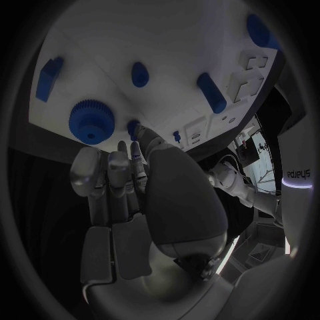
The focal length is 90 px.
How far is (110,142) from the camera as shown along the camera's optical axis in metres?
0.156

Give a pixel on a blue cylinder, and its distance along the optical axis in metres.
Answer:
[211, 92], 0.073 metres

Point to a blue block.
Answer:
(49, 78)

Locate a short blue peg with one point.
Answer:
(139,74)

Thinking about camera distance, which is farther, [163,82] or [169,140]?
[169,140]

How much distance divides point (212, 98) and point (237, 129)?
0.374 meters

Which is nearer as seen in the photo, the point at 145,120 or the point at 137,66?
the point at 137,66

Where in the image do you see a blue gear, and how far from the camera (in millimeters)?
(90, 121), 81 millimeters

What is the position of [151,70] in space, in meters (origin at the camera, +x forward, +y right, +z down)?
(0.065, -0.006, -0.064)

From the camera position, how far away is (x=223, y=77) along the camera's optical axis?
0.090 metres

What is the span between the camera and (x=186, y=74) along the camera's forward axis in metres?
0.075

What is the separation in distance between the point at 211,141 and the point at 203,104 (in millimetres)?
245

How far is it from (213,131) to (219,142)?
8.48 inches

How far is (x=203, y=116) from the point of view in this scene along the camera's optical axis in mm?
170

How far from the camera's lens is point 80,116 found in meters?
0.074

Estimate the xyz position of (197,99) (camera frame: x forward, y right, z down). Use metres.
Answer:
(0.108, 0.056, -0.068)

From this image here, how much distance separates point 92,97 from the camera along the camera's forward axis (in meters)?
0.074

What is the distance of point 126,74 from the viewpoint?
0.062 m

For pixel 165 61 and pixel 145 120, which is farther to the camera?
pixel 145 120

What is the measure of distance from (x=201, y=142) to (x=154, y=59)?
0.969 feet

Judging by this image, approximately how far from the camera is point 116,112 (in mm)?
107
